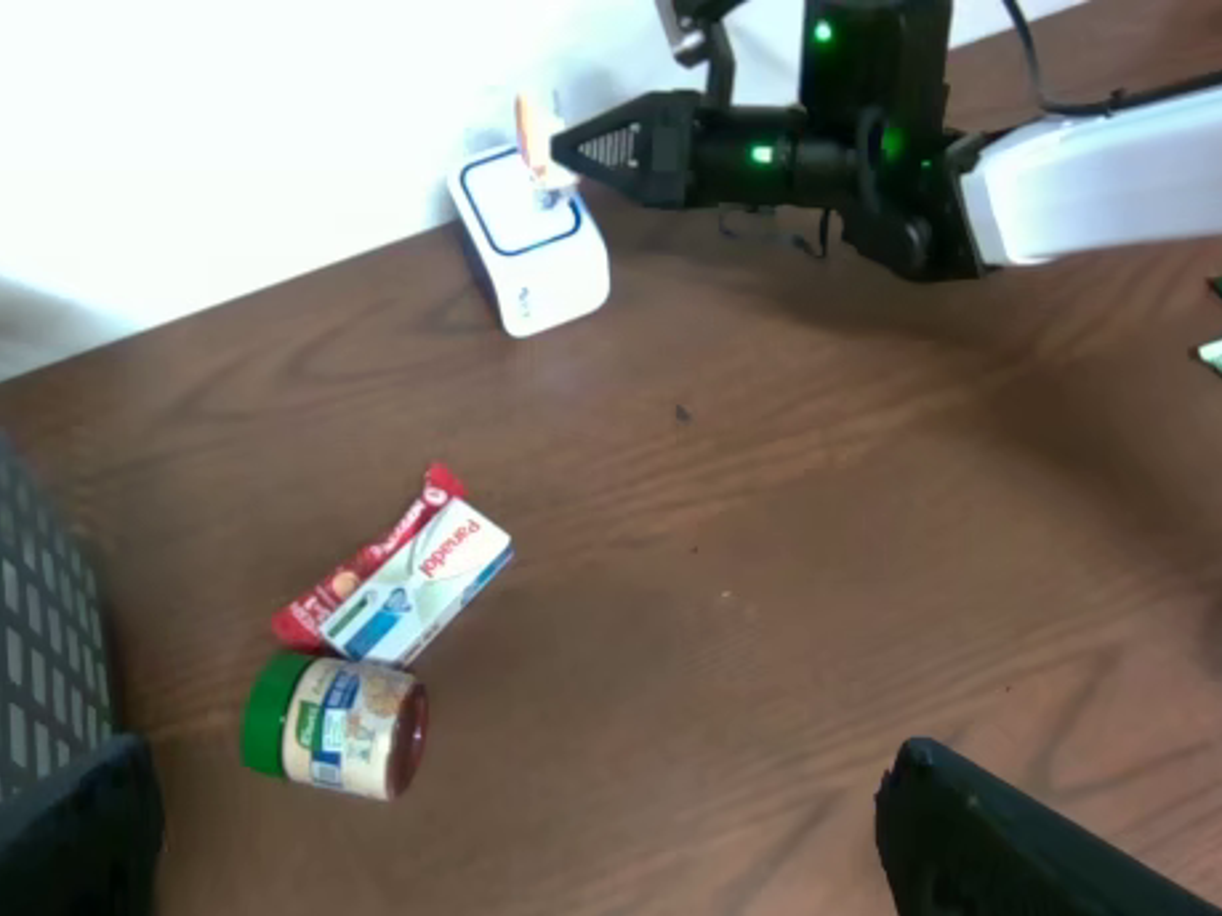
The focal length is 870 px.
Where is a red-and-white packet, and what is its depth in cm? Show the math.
Pixel: (296, 621)
Edges: (284, 644), (456, 481)
Apparent span = √((456 - 284)² + (644 - 481)²) = 237 px
Actual span ≈ 15.3 cm
Distance from the camera = focal length × actual span / apparent span = 870 × 15.3 / 237 = 56.2 cm
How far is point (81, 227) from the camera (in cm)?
62.3
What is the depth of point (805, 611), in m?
0.53
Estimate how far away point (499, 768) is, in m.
0.49
